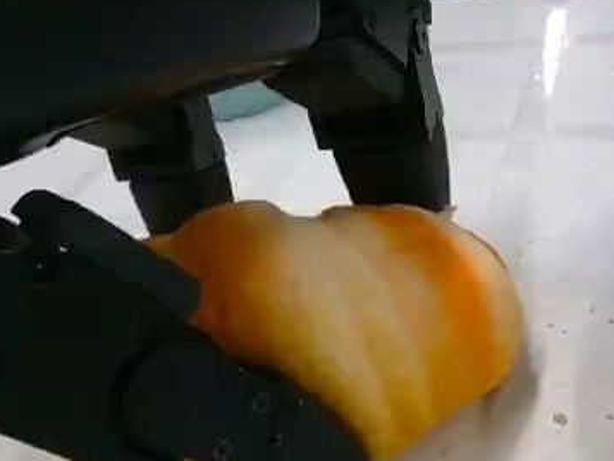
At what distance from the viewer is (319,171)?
0.261m

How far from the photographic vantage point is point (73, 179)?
11.86 inches

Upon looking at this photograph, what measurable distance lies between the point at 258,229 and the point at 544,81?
0.207m

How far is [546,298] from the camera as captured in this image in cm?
17.6

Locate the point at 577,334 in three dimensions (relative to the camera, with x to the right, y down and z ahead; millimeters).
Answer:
(66, 26, 164)

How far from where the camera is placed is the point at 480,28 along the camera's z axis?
1.160ft

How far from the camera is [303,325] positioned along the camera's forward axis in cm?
11.3

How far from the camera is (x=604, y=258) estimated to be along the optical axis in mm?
184

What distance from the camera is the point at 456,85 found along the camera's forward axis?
0.299 metres

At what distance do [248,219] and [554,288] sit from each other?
9.6cm

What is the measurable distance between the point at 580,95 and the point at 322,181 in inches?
4.36

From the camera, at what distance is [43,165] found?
322 mm

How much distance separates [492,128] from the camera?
260mm

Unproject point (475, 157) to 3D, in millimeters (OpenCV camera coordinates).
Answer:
(61, -27, 244)

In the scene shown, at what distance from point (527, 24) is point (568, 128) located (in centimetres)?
12.1

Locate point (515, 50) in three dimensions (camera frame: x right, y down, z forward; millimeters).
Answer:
(100, -86, 320)

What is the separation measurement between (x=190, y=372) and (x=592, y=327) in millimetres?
112

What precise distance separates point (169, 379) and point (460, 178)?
16.4cm
